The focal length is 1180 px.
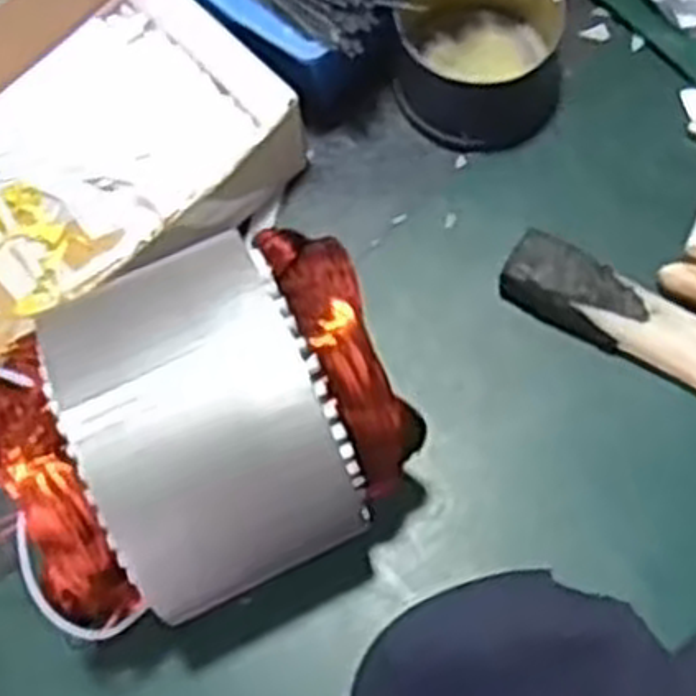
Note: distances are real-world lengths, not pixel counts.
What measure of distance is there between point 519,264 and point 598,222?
0.07m

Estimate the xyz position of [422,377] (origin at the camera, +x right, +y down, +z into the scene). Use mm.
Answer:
(42, 16, 675)

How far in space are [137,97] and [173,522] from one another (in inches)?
12.46

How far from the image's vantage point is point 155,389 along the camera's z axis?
0.52 m

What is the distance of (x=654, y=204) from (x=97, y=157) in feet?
1.12

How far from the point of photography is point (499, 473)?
65.9 cm

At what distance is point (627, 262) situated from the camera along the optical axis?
68.8 cm

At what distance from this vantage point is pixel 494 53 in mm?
722

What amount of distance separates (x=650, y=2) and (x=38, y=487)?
18.60 inches

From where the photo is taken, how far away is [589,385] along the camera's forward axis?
66.2 cm

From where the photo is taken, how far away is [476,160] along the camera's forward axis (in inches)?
28.06

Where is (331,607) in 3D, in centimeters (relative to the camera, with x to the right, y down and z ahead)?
(-0.8, 13.4, 63.6)

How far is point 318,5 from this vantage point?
25.14 inches

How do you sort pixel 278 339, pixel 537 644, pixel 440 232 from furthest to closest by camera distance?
pixel 440 232 → pixel 537 644 → pixel 278 339

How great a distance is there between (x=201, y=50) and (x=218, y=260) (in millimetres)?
242

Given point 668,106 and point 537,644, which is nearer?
point 537,644

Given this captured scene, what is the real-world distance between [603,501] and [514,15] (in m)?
0.30

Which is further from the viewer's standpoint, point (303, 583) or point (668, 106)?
point (668, 106)

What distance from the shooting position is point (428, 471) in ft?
2.16

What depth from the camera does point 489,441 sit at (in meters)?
0.66

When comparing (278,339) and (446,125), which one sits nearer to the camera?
(278,339)

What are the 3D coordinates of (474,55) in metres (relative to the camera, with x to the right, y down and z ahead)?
(0.080, -0.184, 0.722)

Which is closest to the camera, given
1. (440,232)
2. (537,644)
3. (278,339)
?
(278,339)
